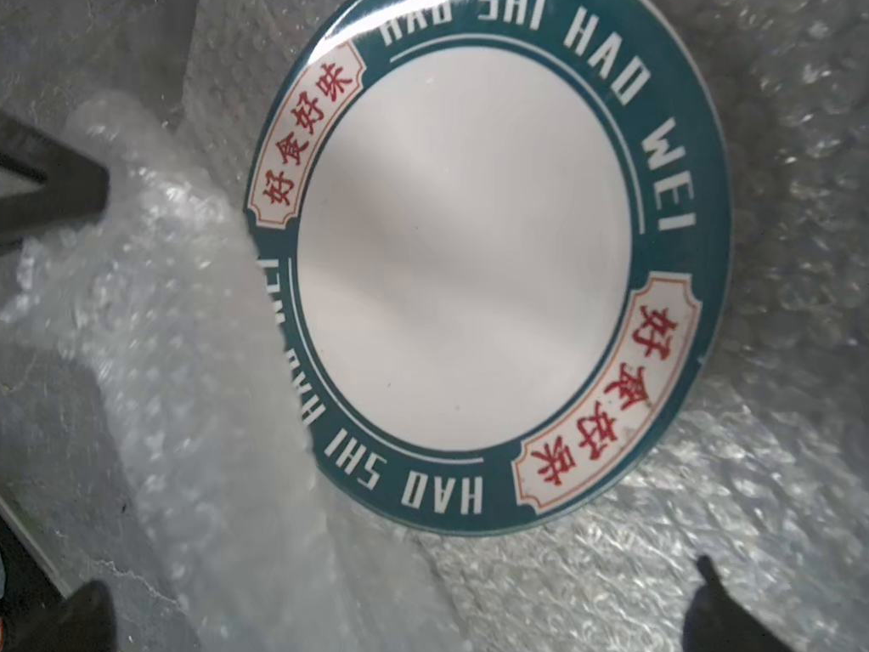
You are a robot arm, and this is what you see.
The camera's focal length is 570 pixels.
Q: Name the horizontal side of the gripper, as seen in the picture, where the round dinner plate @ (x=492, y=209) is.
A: Right.
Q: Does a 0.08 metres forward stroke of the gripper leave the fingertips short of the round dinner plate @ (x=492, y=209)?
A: Yep.
